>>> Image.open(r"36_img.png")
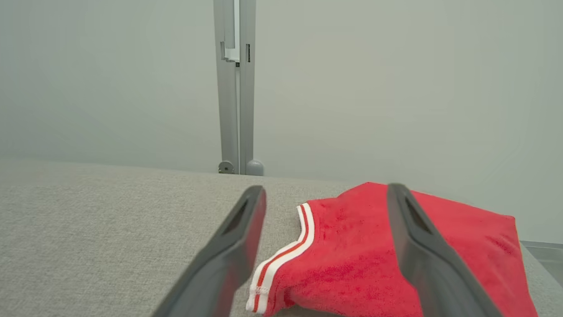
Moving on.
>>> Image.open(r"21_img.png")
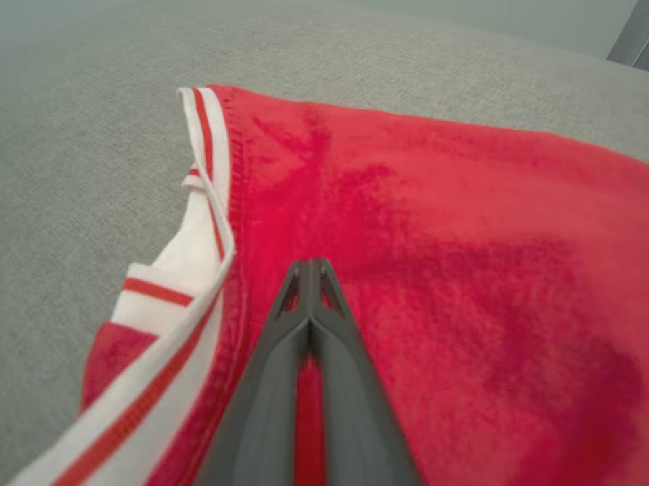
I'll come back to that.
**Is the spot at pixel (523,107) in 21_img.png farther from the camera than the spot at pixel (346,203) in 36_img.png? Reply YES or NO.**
NO

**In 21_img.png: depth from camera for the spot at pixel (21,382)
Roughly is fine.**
12 centimeters

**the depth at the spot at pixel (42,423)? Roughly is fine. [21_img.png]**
11 centimeters

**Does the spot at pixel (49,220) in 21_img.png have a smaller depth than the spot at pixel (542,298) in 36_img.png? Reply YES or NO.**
YES

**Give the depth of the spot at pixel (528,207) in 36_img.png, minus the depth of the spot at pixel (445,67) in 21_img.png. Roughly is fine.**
50 centimeters

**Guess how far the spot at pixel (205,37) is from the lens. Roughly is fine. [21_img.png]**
28 centimeters

